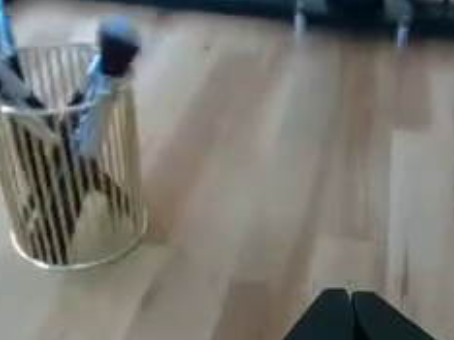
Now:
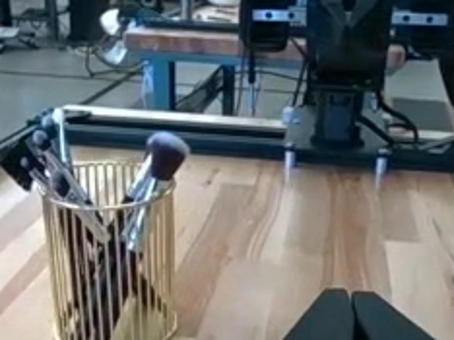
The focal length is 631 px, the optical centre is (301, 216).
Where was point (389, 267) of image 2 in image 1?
[391, 165]
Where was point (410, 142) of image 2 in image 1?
[439, 7]
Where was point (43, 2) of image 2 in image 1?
out of view
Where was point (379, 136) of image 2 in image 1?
out of view
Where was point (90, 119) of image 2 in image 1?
out of view
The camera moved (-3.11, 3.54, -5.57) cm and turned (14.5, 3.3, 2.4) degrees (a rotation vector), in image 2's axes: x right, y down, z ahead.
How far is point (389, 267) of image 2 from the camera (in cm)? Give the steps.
Same point in image 1: (391, 165)
Lens distortion: small
Without the rotation = (391, 165) rotated by (-14.5, -3.3, -2.4) degrees = (356, 323)
Disparity in y = 323 - 267 = 56 px
Pixels from centre = 323 - 216 = 107 px
Depth = (focal length * move down - pixels from centre * move ahead) / disparity = (631 * 3.54 - 107 * (-5.57)) / 56 = (2233.74 - (-595.99)) / 56 = 2829.73 / 56 = 50.5 cm
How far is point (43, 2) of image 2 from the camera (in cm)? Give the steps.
Same point in image 1: out of view, so can't triangulate
Estimated depth ≈ 478.1 cm
